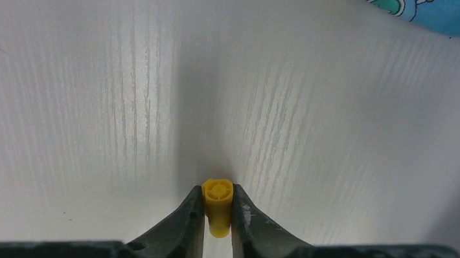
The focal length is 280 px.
* **distance from fingertips to the small yellow plastic cap (centimetres):** 2.4
